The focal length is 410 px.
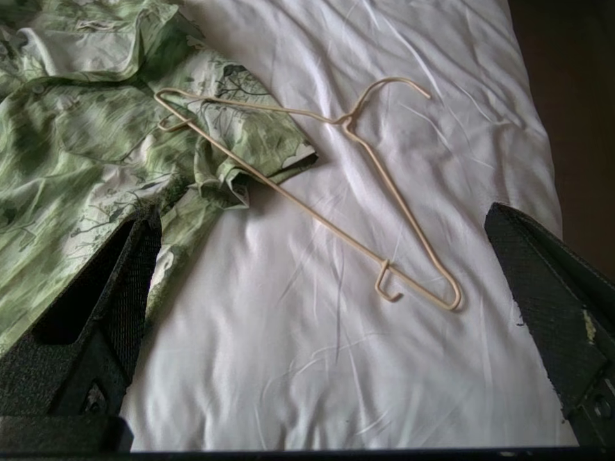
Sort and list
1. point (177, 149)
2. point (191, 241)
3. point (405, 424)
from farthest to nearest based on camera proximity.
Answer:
point (177, 149) → point (191, 241) → point (405, 424)

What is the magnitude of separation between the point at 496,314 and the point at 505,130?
0.225 metres

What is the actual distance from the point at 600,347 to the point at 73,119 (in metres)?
0.517

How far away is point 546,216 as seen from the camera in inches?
16.71

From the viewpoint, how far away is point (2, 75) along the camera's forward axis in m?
0.465

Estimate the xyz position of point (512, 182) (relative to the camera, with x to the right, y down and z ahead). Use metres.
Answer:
(0.212, -0.049, 0.435)

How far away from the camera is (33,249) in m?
0.383

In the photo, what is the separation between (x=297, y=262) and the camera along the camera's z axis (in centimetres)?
37.9

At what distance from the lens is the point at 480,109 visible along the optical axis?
0.478 meters

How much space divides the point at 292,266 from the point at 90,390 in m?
0.305

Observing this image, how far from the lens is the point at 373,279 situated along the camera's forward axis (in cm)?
37.0

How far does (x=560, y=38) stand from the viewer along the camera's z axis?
1.452 m

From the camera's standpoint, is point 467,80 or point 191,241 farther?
point 467,80

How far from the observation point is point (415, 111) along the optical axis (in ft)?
1.550

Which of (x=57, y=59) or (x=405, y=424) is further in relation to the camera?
(x=57, y=59)

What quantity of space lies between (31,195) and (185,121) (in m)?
0.174

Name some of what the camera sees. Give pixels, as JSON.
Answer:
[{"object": "hanger", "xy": [325, 186]}]

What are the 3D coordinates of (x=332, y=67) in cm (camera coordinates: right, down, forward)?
(2.9, -19.7, 50.4)
